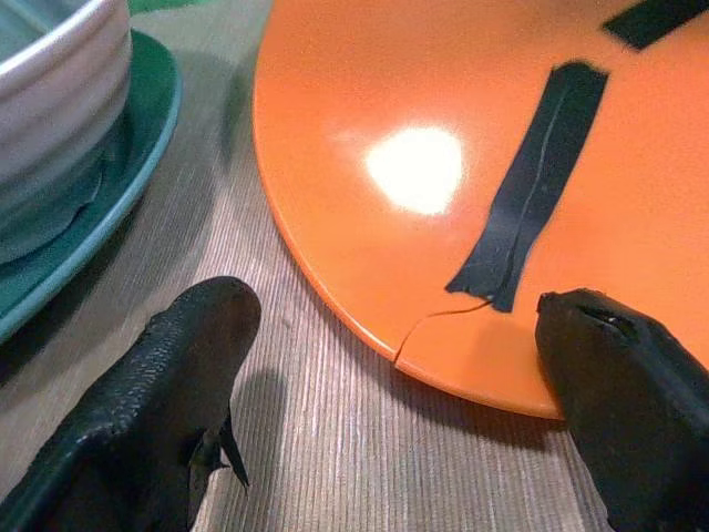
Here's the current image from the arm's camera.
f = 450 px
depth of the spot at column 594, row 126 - 5.3 inches
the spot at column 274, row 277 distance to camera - 5.4 inches
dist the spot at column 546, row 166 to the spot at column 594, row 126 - 0.8 inches
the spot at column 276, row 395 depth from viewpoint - 4.6 inches
